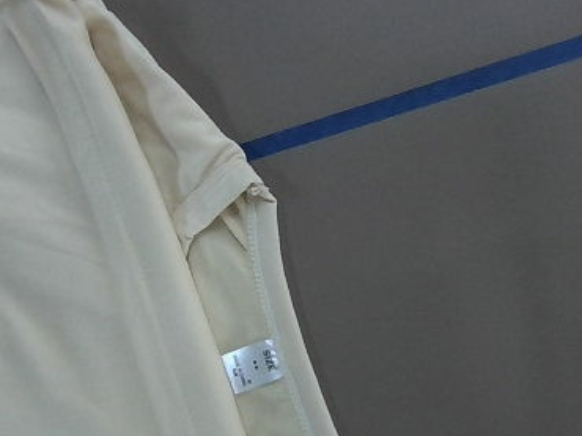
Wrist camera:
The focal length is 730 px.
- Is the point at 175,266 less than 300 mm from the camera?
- Nope.
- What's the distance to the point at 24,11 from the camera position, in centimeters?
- The point at 24,11 sits about 38.2 cm away.
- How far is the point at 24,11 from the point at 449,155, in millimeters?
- Around 228 mm.
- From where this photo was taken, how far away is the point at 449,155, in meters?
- About 0.347 m from the camera.
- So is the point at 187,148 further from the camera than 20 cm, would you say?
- Yep.
